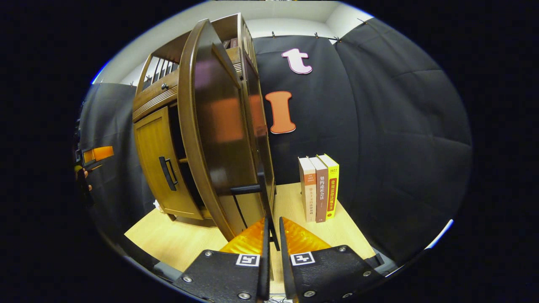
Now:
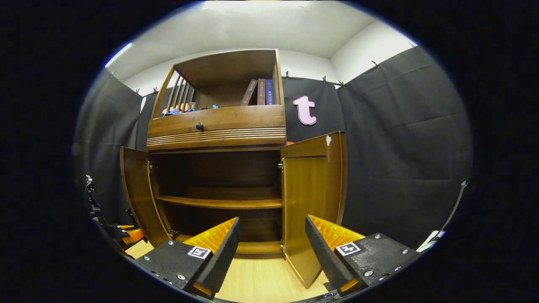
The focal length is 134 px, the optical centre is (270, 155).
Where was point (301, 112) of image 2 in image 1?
[292, 63]
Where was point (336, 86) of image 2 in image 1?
[331, 41]
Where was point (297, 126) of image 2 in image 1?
[290, 76]
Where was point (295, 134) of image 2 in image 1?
[289, 83]
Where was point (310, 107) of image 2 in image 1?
[302, 58]
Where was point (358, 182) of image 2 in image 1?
[371, 137]
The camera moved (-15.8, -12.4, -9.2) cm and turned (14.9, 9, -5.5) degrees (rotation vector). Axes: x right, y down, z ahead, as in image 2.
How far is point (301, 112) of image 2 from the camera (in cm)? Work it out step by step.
Same point in image 1: (292, 63)
Lens distortion: too large to triangulate
Estimated depth ~ 101.6 cm
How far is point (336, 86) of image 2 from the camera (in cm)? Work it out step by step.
Same point in image 1: (331, 41)
Lens distortion: too large to triangulate
Estimated depth ~ 115.6 cm
